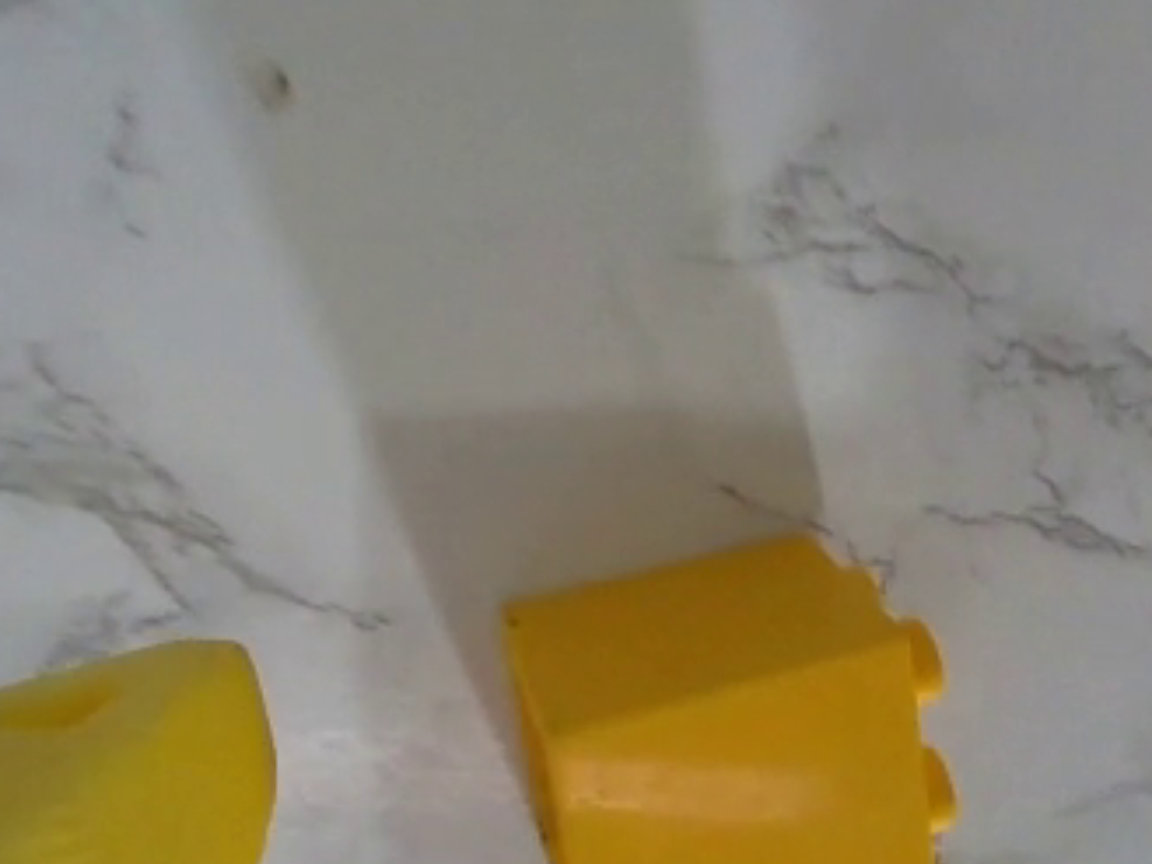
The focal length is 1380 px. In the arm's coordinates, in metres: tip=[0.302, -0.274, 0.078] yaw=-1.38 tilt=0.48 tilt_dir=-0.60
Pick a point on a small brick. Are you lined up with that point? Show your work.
Small brick: pixel (684, 774)
Going straight down, the gripper lands at: (559, 450)
Error right in the image ≈ 0.005 m
Error up in the image ≈ -0.024 m
Image right, in the arm's axes = (cos(yaw), sin(yaw)) = (cos(-1.38), sin(-1.38)) = (0.190, -0.982)
Image up, in the arm's axes = (-sin(yaw), cos(yaw)) = (0.982, 0.190)
Move = error right * image right + error up * image up = 0.005 * (0.190, -0.982) + (-0.024) * (0.982, 0.190) = (-0.023, -0.009) m
Goal = tip + move = (0.302, -0.274) + (-0.023, -0.009) = (0.279, -0.283) m
Distance to move = sqrt((-0.023)^2 + (-0.009)^2) = 0.025 m
Lined up (within 0.02 m)? 0.025 >= 0.02, so no
